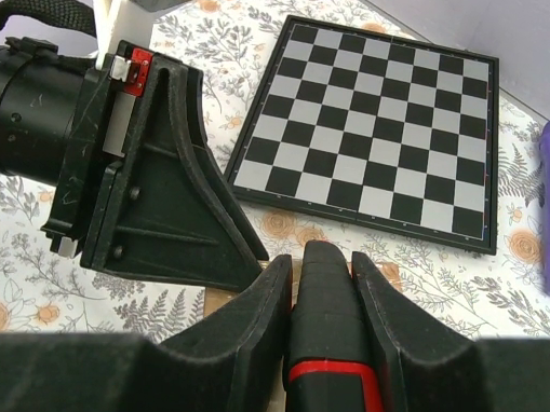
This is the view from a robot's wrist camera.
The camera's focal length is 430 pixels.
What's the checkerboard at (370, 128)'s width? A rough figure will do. 12 inches
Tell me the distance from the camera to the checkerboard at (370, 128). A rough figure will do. 21 inches
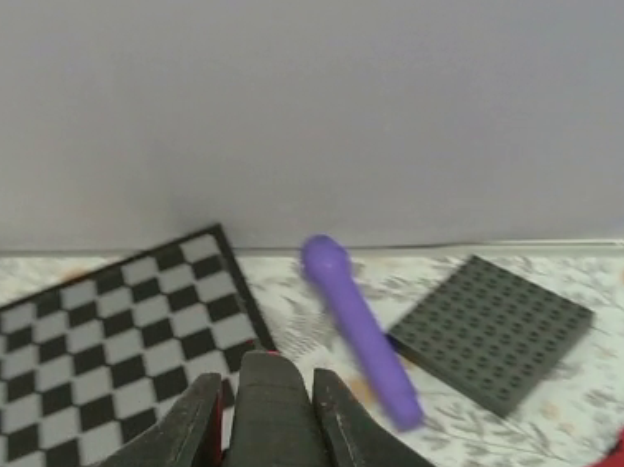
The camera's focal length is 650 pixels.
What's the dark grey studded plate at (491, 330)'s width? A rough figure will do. 5 inches
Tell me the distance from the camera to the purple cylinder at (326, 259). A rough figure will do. 25 inches
